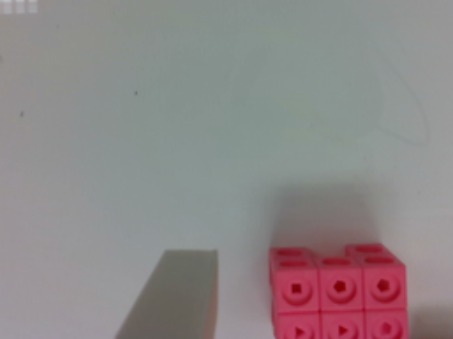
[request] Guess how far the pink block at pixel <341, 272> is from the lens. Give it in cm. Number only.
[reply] 24.4
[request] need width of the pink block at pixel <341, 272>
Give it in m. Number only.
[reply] 0.019
